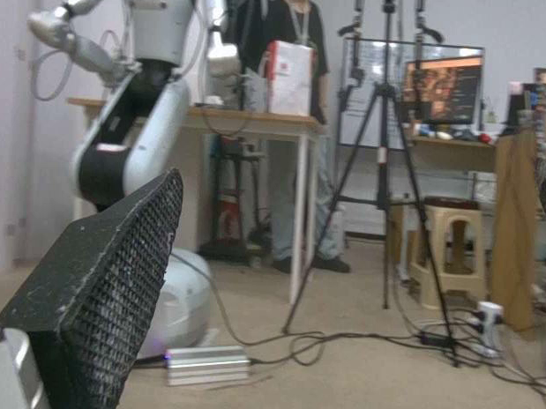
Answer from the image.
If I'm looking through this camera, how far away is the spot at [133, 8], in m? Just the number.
1.553
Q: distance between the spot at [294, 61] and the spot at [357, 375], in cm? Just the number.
104.1
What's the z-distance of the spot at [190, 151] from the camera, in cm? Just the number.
243.7
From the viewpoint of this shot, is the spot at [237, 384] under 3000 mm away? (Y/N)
Y.
